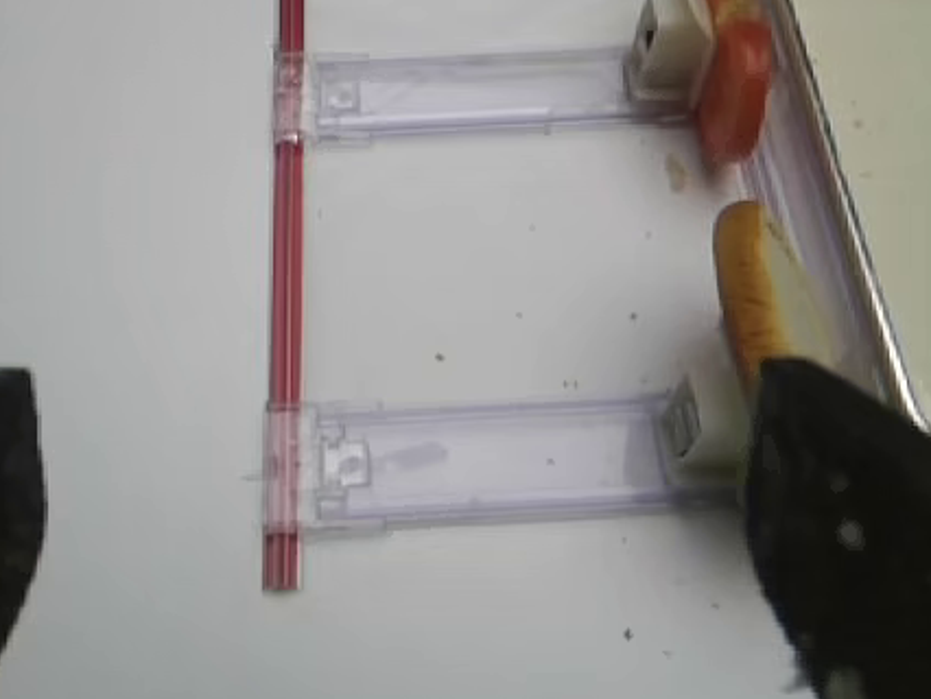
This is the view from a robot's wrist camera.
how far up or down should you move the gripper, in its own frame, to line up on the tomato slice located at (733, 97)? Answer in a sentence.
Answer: The TCP, moving up or down in the gripper's own frame to center on the tomato slice located at (733, 97), needs to go 2.5 centimetres down.
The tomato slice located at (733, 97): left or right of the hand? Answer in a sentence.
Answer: To bring the tool in line with the tomato slice located at (733, 97), nudge it right.
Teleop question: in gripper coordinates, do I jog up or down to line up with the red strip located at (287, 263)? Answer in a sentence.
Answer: In the tool frame, pointing straight at the red strip located at (287, 263) requires the gripper to move down.
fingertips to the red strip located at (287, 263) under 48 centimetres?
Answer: yes
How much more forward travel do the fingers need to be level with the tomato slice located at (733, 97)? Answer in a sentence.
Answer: Along the gripper's pointing direction, the tomato slice located at (733, 97) lies ahead of the fingertips by 22.1 centimetres.
